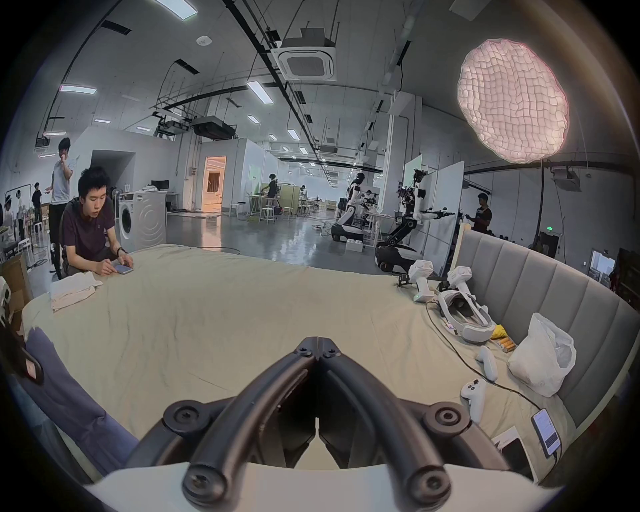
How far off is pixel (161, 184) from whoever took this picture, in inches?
Roughly 200 in.
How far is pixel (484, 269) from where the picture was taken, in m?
Roughly 0.69 m.
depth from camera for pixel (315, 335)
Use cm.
Roughly 50 cm.
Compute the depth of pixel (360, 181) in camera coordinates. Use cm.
Roughly 393 cm.
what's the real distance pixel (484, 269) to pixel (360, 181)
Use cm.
Roughly 368 cm.
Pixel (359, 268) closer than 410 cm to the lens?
Yes.
